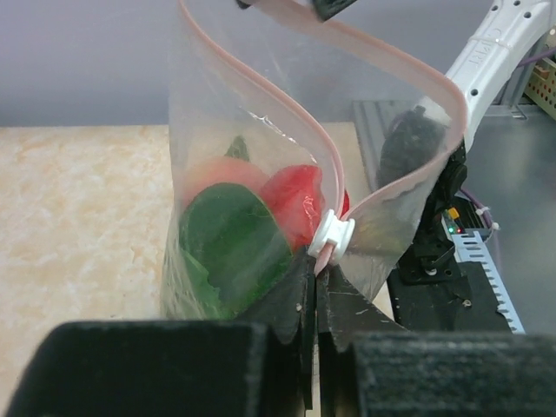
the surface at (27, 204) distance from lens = 56 cm
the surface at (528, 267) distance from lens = 42 cm
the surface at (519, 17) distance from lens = 36 cm
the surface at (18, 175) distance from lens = 61 cm
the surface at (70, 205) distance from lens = 55 cm
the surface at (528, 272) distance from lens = 42 cm
